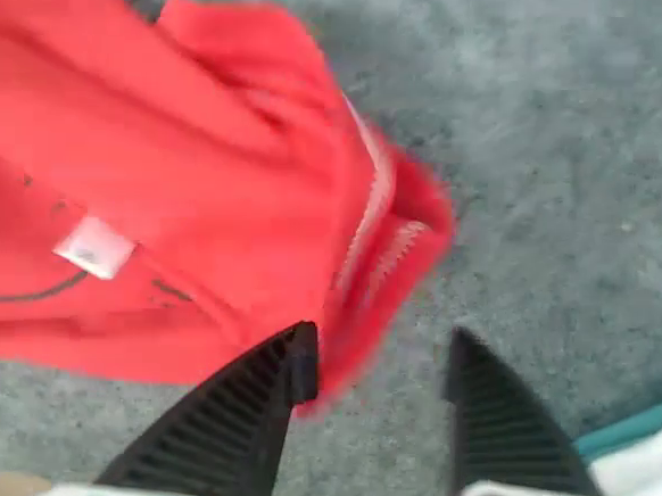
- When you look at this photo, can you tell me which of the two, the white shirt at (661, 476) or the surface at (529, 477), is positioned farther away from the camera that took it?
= white shirt at (661, 476)
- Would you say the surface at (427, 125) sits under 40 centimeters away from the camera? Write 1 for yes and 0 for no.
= 1
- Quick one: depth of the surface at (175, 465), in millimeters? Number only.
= 84
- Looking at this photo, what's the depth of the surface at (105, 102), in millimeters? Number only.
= 177
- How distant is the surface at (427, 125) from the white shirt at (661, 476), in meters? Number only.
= 0.158
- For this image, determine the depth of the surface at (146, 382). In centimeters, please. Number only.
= 21.7
